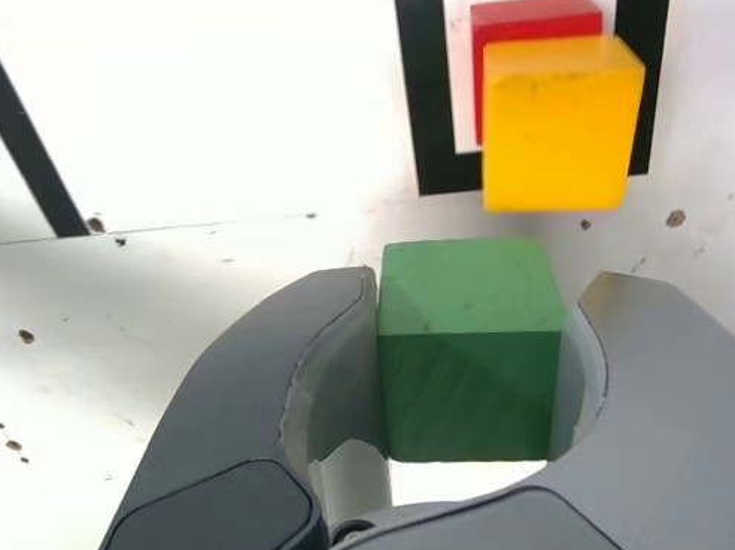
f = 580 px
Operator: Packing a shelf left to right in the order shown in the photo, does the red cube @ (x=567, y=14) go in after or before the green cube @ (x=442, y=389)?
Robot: After.
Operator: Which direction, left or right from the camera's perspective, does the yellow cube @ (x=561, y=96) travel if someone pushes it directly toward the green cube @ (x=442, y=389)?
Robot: Left.
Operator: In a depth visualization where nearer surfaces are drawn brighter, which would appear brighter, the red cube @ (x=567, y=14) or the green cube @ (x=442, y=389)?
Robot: The green cube.
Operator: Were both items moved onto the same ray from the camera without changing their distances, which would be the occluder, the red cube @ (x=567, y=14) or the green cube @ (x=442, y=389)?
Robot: The green cube.
